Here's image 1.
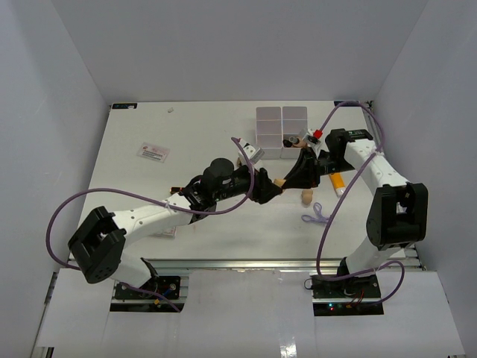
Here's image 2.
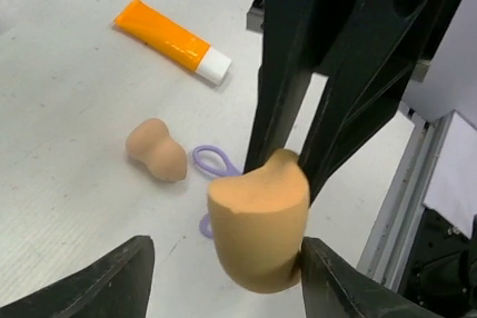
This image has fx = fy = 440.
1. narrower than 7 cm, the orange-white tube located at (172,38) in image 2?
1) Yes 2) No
1) Yes
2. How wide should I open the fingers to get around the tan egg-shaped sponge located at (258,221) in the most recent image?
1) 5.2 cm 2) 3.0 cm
2) 3.0 cm
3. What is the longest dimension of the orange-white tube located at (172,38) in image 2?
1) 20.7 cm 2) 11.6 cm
2) 11.6 cm
